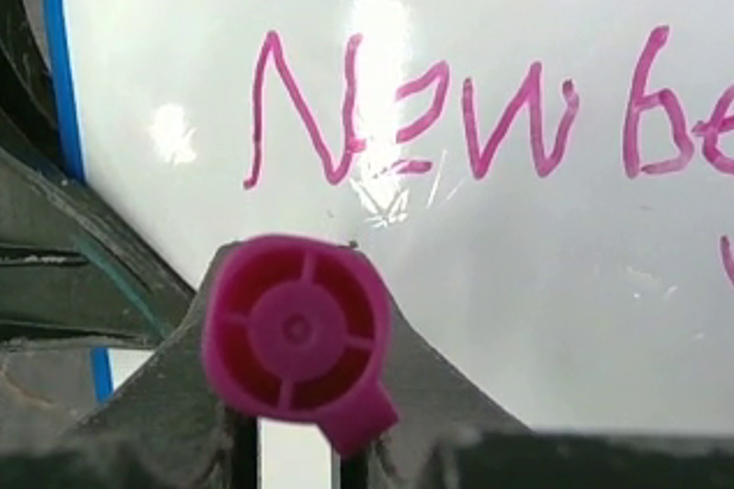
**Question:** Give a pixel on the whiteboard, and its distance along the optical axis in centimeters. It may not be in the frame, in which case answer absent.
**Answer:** (x=688, y=348), 17.8cm

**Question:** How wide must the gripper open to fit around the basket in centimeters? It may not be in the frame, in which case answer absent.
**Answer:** absent

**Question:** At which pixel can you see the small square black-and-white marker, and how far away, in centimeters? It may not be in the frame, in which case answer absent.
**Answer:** absent

